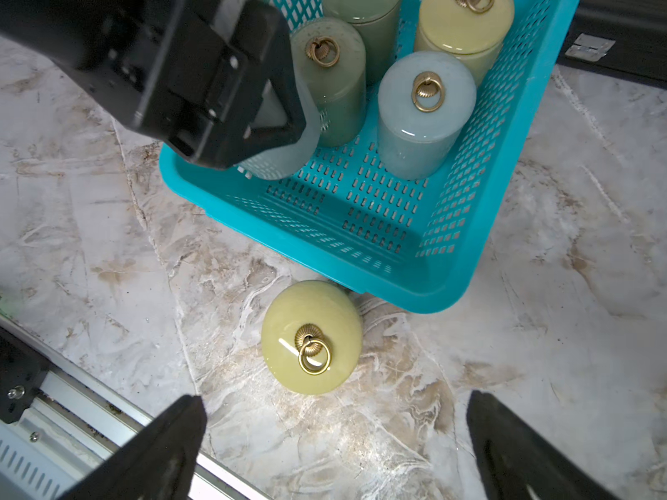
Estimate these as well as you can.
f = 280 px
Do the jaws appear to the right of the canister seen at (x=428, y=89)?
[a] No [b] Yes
a
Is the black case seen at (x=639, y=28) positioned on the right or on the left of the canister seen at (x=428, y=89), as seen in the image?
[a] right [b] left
a
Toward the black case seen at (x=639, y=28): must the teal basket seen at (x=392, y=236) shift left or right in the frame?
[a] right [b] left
a
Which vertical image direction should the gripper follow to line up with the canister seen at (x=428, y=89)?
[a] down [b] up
b
